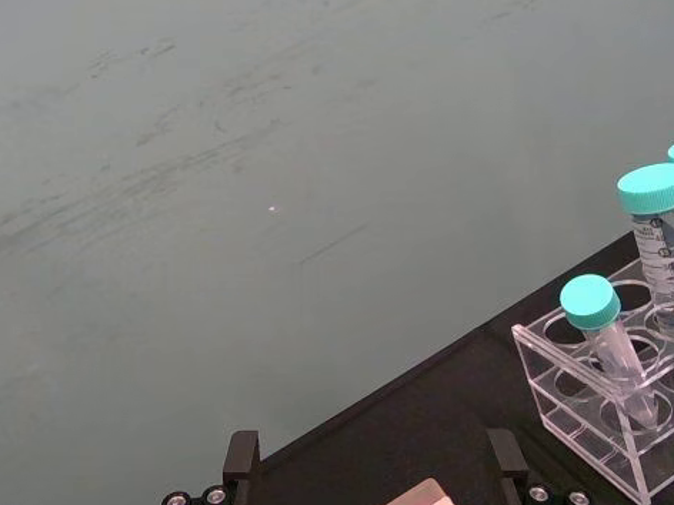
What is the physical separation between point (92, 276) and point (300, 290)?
0.27m

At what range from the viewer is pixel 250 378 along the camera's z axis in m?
0.79

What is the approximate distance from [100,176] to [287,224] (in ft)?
0.79

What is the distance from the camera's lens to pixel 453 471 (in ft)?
1.34

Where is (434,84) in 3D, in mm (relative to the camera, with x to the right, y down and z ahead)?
(136, -234, 776)

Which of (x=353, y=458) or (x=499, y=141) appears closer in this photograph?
(x=353, y=458)

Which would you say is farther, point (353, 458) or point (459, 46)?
point (459, 46)

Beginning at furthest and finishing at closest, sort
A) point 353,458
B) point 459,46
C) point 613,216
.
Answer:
point 613,216
point 459,46
point 353,458

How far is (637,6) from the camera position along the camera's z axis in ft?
2.77

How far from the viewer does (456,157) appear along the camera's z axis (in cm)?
81.7

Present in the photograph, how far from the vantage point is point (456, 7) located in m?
0.76

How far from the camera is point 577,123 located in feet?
2.86

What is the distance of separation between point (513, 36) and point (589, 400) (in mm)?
579

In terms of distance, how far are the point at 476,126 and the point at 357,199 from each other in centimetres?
20.9

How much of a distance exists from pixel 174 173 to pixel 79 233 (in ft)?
0.44

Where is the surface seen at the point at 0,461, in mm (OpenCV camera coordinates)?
(-417, 259, 703)

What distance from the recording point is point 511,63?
0.81 m

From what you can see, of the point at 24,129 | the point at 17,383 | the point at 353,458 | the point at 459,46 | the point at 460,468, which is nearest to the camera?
the point at 460,468

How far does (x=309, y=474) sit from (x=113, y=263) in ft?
1.27

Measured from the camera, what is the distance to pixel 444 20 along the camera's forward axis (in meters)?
0.76

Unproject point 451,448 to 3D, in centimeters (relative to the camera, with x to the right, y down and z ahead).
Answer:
(8.6, 14.7, 42.5)

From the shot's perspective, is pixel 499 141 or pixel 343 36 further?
pixel 499 141

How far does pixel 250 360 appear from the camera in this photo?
0.78 m
